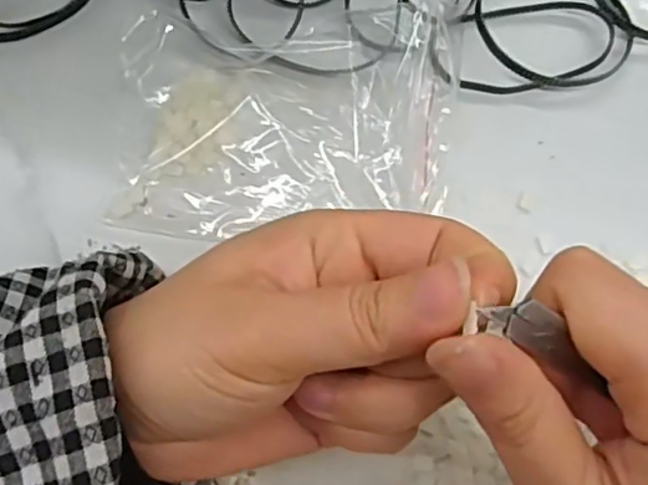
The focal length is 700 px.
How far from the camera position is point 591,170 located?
0.922ft

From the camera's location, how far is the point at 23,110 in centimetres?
27.5

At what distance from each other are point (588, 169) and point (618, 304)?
127mm

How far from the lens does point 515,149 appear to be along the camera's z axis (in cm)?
28.0

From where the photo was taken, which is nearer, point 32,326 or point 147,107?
point 32,326

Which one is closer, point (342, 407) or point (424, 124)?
point (342, 407)

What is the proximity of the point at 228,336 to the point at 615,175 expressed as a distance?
181mm

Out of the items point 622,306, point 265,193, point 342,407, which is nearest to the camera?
point 622,306

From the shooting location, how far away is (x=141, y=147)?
0.886ft

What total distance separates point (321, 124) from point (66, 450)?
15.9 cm

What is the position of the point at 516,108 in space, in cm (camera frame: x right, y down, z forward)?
(7.6, -5.4, 28.3)

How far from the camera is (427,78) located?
10.91 inches

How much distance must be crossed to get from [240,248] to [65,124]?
0.392 feet

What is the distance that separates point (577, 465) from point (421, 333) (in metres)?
0.046

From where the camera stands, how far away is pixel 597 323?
0.167 metres

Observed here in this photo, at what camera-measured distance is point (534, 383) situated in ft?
0.542

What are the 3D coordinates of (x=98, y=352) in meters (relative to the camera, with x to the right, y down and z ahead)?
(-0.057, 0.028, 0.176)

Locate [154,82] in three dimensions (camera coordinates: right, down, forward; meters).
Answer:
(-0.068, -0.064, 0.275)

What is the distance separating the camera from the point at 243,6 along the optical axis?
0.287m

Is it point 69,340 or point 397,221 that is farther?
point 397,221

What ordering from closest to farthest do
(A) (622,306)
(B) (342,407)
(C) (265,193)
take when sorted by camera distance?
1. (A) (622,306)
2. (B) (342,407)
3. (C) (265,193)

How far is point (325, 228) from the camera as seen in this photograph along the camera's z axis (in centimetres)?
19.8

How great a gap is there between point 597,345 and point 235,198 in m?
0.142
